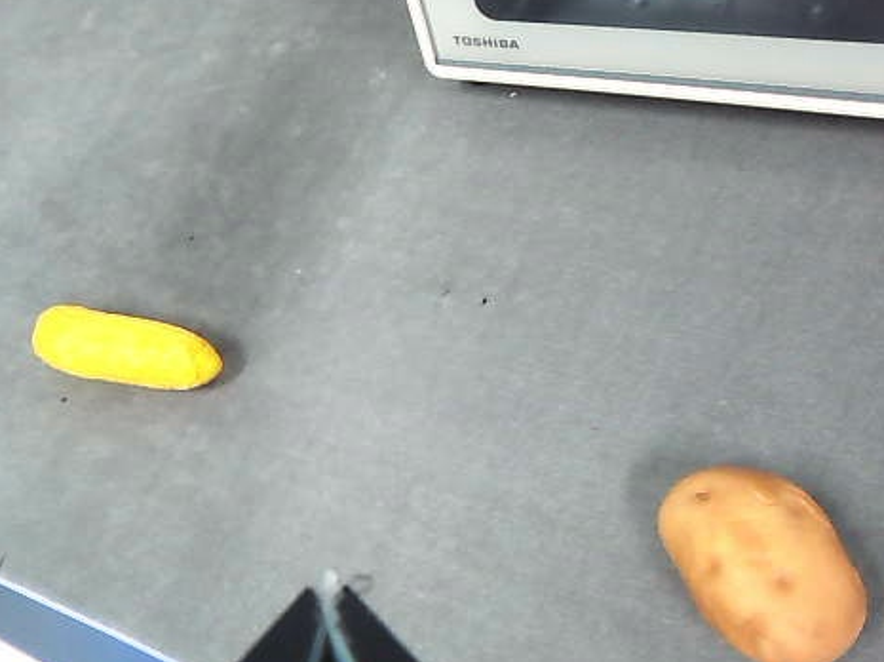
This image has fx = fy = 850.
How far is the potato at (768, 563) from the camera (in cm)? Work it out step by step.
Real size: about 6.0 cm
Edge pixels: (696, 604), (832, 528)
Size in pixels = sqrt((832 - 696)^2 + (604 - 528)^2) = 156 px
Distance from the camera = focal length * real size / size in pixels = 850 * 6.0 / 156 = 32.7 cm
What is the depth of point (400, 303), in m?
0.51
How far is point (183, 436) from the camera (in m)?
0.52
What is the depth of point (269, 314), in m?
0.54
